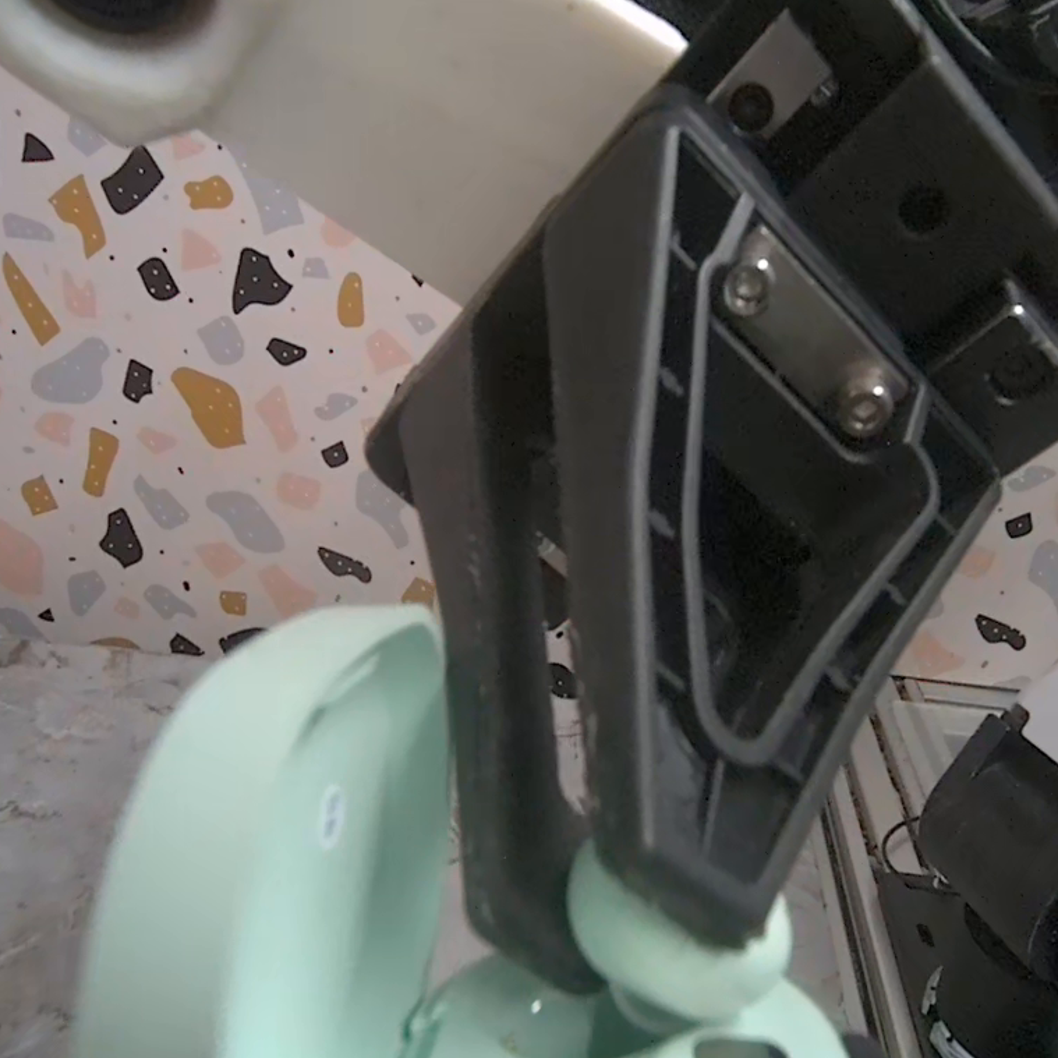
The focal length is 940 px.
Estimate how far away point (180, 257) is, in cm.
61.9
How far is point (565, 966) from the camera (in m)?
0.082
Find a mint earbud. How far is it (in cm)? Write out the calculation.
Pixel: (711, 979)
Edges: (569, 919), (780, 980)
Apparent size = √((780 − 569)² + (980 − 919)²) = 220 px
True size ≈ 1.9 cm
Distance = focal length × true size / apparent size = 940 × 1.9 / 220 = 8.1 cm
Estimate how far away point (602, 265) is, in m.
0.102
